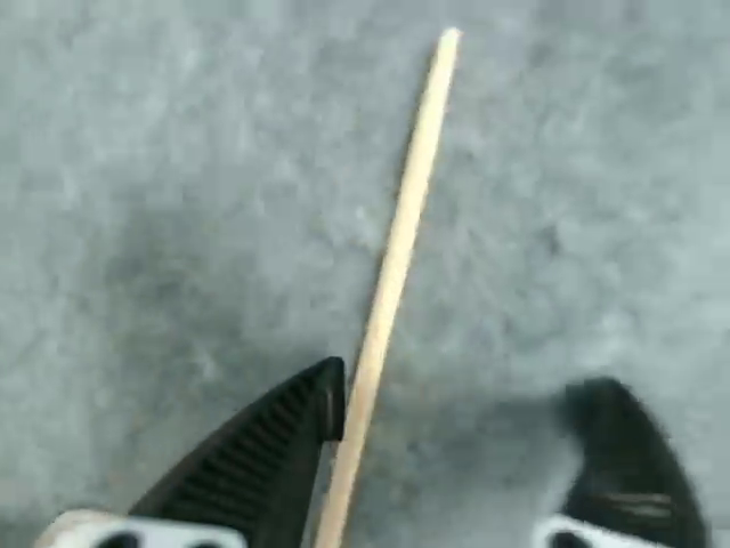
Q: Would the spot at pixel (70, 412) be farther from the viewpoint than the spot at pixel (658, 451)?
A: yes
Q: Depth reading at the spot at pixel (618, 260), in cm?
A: 10.4 cm
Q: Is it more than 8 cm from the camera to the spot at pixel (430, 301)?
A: yes
